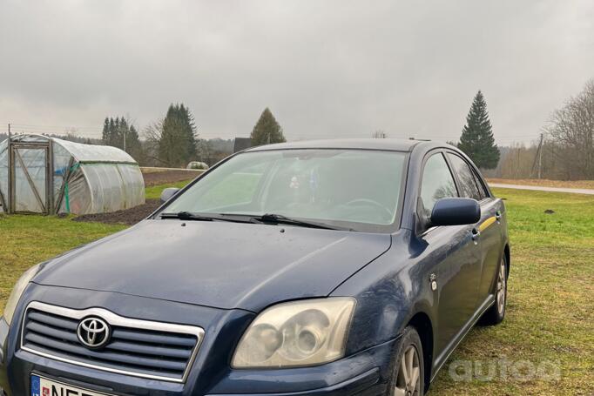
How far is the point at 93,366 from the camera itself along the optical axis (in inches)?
78.9

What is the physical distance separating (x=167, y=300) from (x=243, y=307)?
12.0 inches

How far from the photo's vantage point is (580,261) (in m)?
8.55

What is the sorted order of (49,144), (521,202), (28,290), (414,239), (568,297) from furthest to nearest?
(521,202), (49,144), (568,297), (414,239), (28,290)

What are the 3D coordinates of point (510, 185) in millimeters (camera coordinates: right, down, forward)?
(15835, -903, 38750)

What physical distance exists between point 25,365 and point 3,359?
0.18m

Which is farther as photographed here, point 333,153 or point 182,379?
point 333,153

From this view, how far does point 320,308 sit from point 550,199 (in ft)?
94.3

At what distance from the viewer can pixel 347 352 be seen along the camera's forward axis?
2.06 metres

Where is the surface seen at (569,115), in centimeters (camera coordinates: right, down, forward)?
(2677, -814, 5147)

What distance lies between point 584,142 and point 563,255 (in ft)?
157

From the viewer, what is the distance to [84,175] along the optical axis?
1602cm

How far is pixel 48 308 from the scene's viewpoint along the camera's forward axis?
2232 millimetres

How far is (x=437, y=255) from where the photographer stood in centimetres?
301

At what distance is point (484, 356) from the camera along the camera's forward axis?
409cm

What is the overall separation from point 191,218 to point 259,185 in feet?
2.64

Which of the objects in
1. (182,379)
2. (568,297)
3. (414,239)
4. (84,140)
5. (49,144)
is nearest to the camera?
(182,379)

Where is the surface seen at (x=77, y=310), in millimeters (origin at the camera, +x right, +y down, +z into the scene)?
(-895, 459, 2139)

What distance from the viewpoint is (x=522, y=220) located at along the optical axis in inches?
618

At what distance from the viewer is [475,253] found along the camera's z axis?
376 cm

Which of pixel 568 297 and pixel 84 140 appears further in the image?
pixel 84 140

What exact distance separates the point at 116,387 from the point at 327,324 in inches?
32.3
